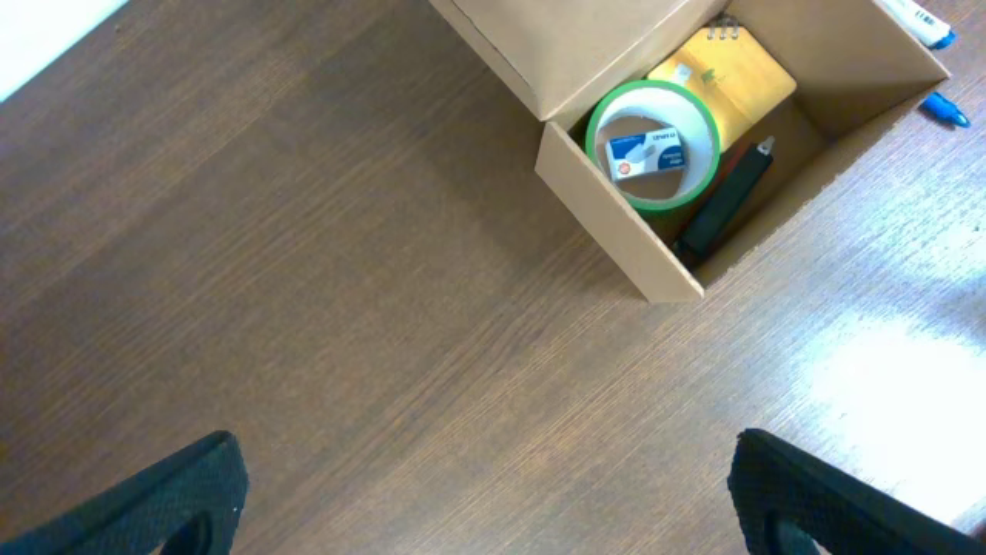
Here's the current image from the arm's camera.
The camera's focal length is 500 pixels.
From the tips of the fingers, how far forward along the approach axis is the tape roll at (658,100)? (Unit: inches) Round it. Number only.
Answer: 12
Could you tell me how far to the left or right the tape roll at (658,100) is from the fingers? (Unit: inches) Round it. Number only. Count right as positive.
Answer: +5
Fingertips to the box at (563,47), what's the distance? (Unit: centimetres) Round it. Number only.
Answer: 26
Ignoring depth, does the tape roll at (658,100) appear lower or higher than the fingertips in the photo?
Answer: higher
